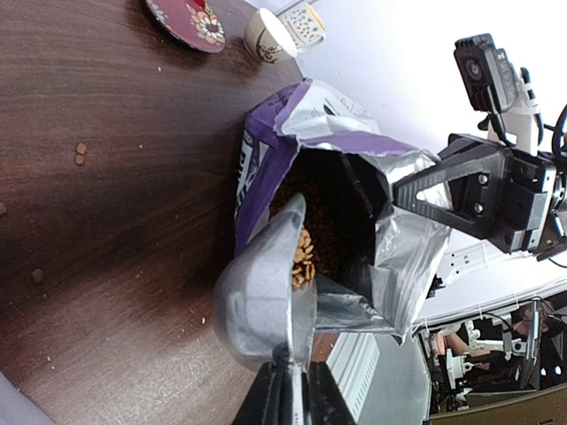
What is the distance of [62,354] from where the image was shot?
13.2 cm

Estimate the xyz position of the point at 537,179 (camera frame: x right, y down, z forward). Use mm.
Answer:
(161, -28, 148)

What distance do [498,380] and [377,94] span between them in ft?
11.639

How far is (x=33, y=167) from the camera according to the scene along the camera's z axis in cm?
14.7

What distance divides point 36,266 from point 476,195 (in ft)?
0.955

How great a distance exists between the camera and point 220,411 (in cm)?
21.3

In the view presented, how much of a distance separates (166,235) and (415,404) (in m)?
0.772

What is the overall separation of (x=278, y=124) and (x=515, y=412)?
10.128ft

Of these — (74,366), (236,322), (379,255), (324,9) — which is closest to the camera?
(236,322)

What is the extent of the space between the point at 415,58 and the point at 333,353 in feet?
2.356

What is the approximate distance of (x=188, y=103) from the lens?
0.308 meters

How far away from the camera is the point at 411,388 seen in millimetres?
654

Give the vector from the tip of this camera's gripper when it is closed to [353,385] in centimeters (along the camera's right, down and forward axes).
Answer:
(9.6, 20.3, 31.8)

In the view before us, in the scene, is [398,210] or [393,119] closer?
[398,210]

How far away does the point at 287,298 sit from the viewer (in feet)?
0.307

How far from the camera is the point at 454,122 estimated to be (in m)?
0.657

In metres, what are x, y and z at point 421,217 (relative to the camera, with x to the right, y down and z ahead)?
(0.096, -0.003, 0.207)

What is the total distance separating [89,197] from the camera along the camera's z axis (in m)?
0.182

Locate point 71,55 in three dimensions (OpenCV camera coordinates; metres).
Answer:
(-0.194, -0.146, 0.185)

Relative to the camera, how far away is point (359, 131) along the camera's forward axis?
0.191 m

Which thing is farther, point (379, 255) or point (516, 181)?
point (379, 255)

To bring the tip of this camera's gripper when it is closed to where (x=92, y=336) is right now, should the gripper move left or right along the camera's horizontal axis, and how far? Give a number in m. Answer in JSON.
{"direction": "left", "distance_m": 0.129}

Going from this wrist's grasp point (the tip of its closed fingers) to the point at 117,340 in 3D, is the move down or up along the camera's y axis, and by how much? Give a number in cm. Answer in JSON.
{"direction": "down", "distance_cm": 2.7}

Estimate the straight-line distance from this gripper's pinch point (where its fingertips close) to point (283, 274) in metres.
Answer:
0.036

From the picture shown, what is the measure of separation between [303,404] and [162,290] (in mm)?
174

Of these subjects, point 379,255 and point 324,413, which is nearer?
point 324,413

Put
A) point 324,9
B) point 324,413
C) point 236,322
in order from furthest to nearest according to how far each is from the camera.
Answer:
point 324,9 > point 236,322 > point 324,413
